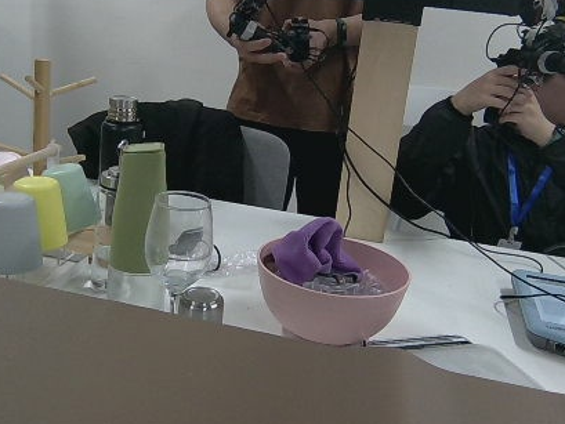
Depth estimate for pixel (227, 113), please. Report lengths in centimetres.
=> 144.4 centimetres
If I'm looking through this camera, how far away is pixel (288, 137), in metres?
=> 1.620 metres
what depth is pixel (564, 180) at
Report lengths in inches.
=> 50.8 inches
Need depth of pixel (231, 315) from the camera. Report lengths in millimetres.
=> 870 millimetres
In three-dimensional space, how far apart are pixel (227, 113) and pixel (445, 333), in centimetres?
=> 75.2 centimetres
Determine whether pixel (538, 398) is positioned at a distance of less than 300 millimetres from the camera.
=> No
